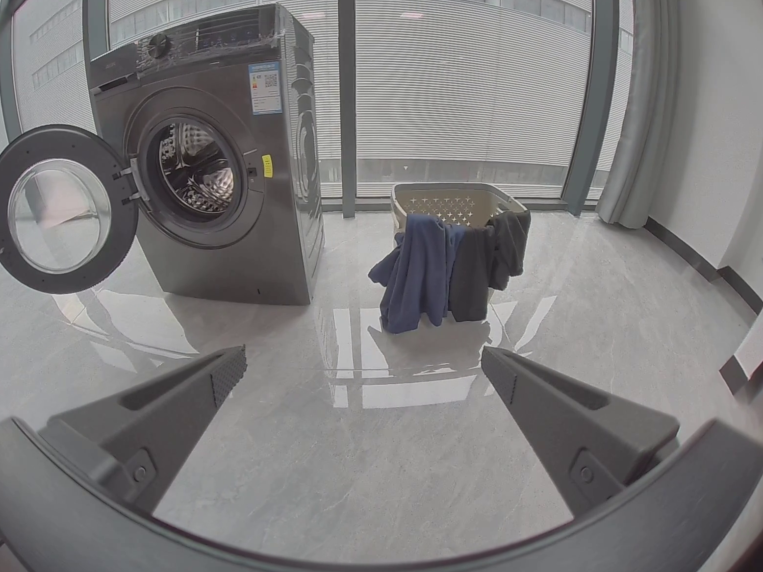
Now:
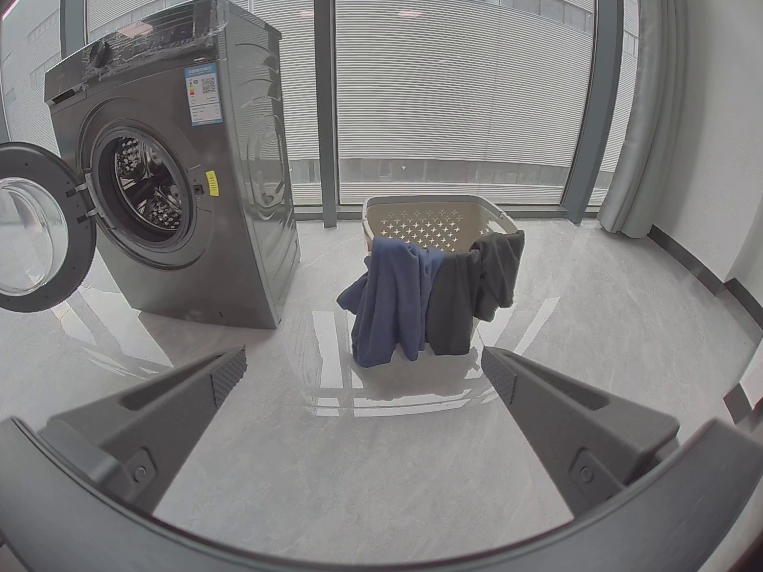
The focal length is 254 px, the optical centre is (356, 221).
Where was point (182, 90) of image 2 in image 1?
[244, 84]
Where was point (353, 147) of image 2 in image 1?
[370, 143]
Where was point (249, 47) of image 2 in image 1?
[296, 48]
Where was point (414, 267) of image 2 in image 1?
[442, 238]
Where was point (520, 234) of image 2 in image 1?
[527, 213]
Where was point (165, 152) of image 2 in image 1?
[221, 138]
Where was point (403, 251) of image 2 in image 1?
[433, 224]
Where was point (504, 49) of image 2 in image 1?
[508, 53]
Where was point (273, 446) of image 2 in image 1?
[316, 408]
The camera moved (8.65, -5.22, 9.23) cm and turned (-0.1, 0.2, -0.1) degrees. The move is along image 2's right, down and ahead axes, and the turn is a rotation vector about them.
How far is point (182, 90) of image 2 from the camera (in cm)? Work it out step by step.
In image 1: (244, 84)
Lens distortion: too large to triangulate
Estimated depth ≈ 39.0 cm
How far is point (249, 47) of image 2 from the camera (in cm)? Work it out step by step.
In image 1: (296, 48)
Lens distortion: too large to triangulate
Estimated depth ≈ 47.8 cm
